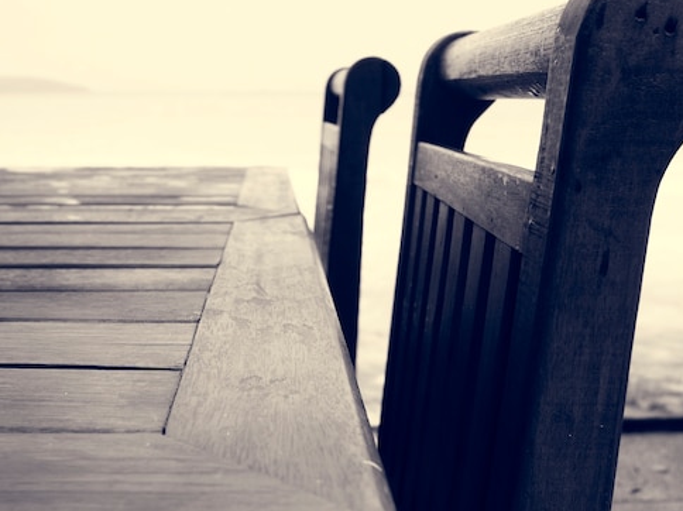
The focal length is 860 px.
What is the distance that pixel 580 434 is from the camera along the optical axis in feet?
1.76

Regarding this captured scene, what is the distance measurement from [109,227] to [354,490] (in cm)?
97

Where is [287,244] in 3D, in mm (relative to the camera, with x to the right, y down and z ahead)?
(-76, -15, 1190)

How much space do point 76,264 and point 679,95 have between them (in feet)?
2.44

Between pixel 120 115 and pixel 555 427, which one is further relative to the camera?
pixel 120 115

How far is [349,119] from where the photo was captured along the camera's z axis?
1.39m

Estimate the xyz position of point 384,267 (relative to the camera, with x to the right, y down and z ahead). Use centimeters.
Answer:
(23, 6, 454)

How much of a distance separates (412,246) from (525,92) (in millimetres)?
378

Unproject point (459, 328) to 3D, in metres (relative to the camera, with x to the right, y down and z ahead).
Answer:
(0.10, 0.06, 0.76)

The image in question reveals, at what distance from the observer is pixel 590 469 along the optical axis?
541 millimetres

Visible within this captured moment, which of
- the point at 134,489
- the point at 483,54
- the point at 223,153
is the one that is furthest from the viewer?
the point at 223,153

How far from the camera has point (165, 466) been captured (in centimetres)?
45

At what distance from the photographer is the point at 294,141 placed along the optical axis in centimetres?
1563

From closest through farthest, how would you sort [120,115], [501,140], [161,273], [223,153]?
[161,273] < [223,153] < [501,140] < [120,115]

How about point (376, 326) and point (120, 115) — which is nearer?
point (376, 326)

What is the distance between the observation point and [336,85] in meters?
1.67

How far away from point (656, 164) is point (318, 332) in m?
0.32

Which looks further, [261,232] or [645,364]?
[645,364]

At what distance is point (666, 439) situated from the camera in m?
2.26

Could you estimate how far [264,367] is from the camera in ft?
2.06

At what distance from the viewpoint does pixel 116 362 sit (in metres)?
0.64

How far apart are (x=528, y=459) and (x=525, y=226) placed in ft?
0.49

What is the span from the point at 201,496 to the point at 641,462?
193 centimetres
